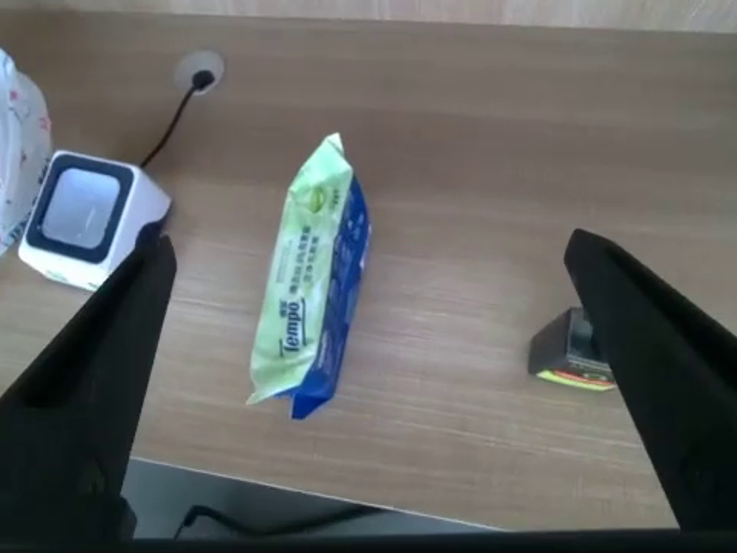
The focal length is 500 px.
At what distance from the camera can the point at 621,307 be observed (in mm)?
102

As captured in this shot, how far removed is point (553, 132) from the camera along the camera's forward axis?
0.496 meters

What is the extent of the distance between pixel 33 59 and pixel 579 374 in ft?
2.171

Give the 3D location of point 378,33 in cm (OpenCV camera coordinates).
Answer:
(1.0, -26.1, 53.9)

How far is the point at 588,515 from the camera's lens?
1.283ft

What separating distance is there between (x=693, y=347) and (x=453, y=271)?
14.64 inches

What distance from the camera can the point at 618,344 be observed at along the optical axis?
4.09 inches

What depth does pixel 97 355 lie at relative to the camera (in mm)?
79

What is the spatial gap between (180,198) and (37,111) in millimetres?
164

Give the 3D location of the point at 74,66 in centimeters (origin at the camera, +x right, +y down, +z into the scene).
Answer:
(-34.1, -24.3, 55.4)

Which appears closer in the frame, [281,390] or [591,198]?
[281,390]

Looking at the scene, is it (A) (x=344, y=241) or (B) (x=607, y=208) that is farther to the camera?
(B) (x=607, y=208)

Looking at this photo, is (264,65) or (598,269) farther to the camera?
(264,65)

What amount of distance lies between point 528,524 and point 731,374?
35.6 centimetres

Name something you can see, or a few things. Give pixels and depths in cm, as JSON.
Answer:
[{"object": "tissue pack", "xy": [313, 284], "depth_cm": 35.0}, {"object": "bottle", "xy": [578, 351], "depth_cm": 33.0}]

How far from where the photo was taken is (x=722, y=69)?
51.1cm

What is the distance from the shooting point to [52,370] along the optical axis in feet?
0.246

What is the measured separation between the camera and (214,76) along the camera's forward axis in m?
0.531
